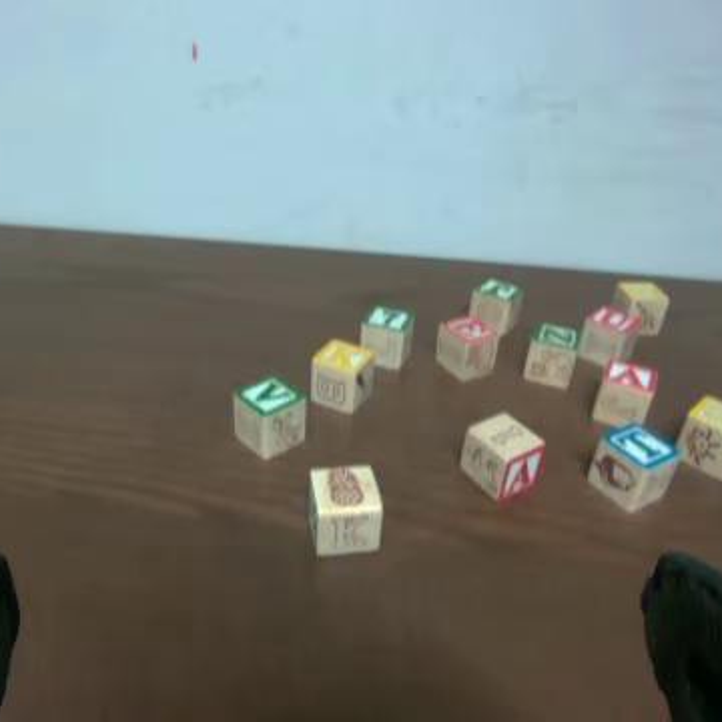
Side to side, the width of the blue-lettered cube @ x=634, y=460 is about 4 cm.
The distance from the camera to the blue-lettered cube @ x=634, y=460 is 33 cm.
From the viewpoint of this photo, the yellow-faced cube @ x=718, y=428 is 36 cm away.
